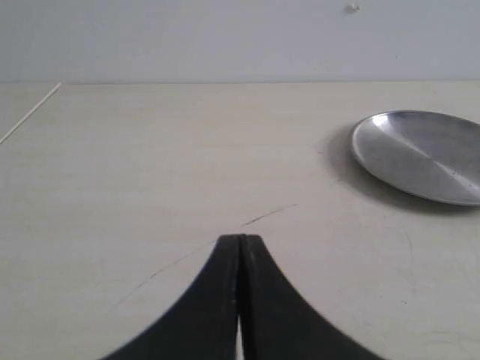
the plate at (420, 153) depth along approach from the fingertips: 35 cm
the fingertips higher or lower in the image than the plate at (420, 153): lower
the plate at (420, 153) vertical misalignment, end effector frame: 8 cm down
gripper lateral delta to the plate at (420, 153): 23 cm right
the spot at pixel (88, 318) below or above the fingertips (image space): below
